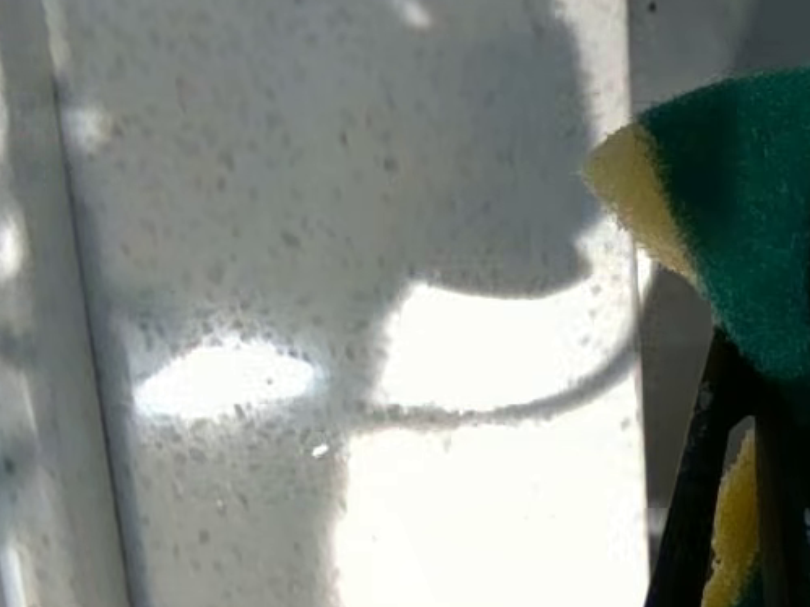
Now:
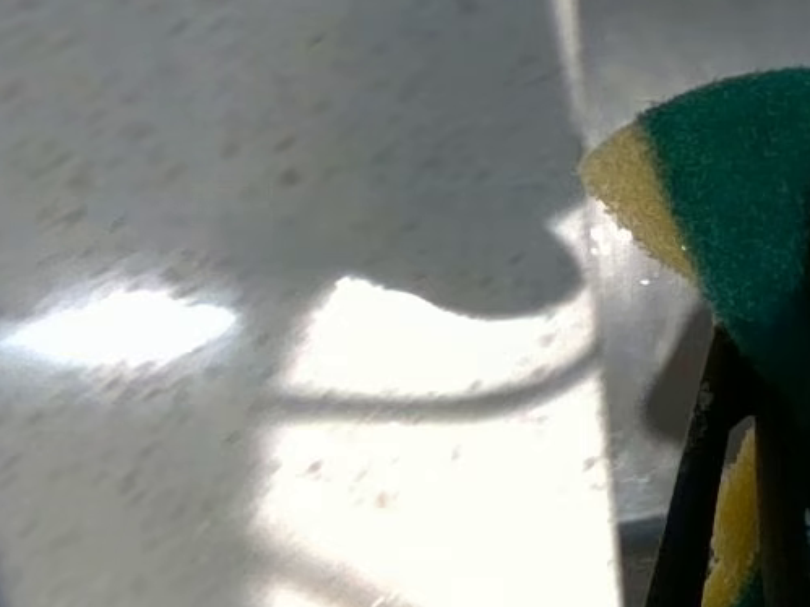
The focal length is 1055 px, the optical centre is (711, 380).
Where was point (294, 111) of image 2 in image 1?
[397, 110]
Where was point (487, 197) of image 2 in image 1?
[550, 188]
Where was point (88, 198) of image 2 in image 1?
[231, 174]
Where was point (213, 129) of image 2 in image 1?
[332, 122]
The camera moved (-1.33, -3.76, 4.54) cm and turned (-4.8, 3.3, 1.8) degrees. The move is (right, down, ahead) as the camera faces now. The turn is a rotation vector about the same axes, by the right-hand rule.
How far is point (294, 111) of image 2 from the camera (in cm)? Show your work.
Same point in image 1: (397, 110)
Lens distortion: small
Without the rotation = (397, 110) rotated by (4.8, -3.3, -1.8) degrees = (310, 19)
Parallax in y = 19 - 111 = -92 px
Pixels from centre = 19 - 380 = -361 px
Depth = (focal length * move down - pixels from centre * move ahead) / parallax = (1055 * (-3.76) - (-361) * 4.54) / (-92) = (-3966.8 - (-1638.94)) / (-92) = -2327.86 / (-92) = 25.3 cm
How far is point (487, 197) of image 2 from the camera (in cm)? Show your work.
Same point in image 1: (550, 188)
Lens distortion: small
Without the rotation = (550, 188) rotated by (4.8, -3.3, -1.8) degrees = (476, 99)
Parallax in y = 99 - 197 = -98 px
Pixels from centre = 99 - 380 = -281 px
Depth = (focal length * move down - pixels from centre * move ahead) / parallax = (1055 * (-3.76) - (-281) * 4.54) / (-98) = (-3966.8 - (-1275.74)) / (-98) = -2691.06 / (-98) = 27.5 cm
